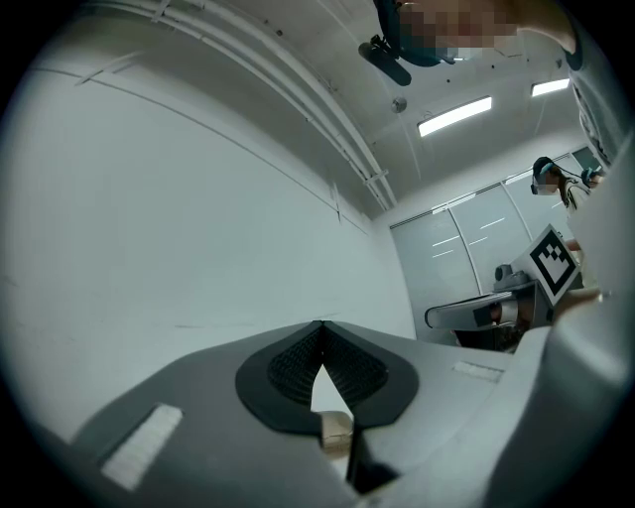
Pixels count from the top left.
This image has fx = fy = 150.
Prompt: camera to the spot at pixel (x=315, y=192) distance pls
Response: approx. 1.33 m

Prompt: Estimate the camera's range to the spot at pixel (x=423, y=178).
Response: approx. 2.15 m

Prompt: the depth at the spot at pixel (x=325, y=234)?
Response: approx. 1.28 m

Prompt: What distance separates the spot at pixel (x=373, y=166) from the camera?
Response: approx. 1.65 m

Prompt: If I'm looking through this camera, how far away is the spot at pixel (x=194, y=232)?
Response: approx. 0.50 m

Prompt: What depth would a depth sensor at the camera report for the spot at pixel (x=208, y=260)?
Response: approx. 0.53 m

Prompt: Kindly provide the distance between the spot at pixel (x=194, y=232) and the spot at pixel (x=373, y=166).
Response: approx. 1.91 m

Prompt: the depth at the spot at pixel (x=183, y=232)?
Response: approx. 0.47 m

